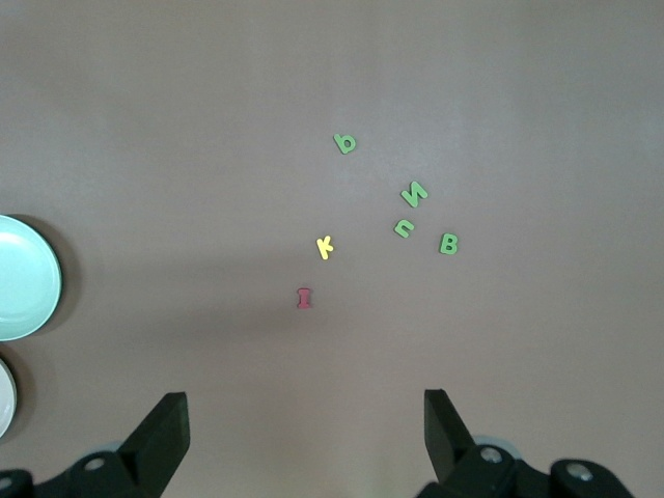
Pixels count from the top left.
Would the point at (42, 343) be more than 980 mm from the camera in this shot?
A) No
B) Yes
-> A) No
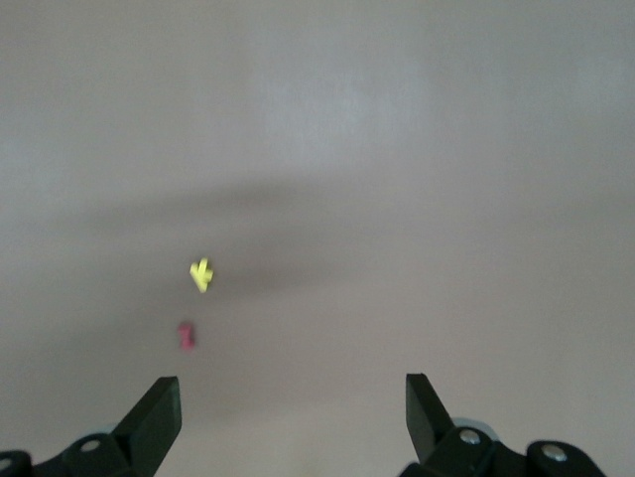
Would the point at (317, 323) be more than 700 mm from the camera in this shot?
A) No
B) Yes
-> A) No
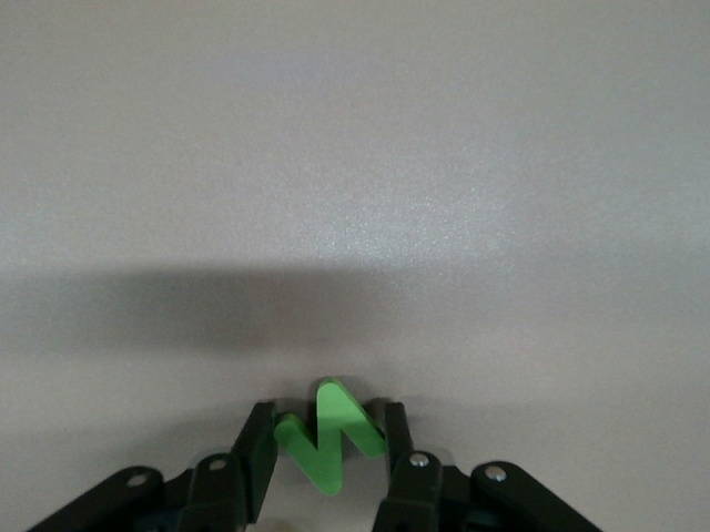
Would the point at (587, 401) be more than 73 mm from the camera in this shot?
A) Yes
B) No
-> A) Yes
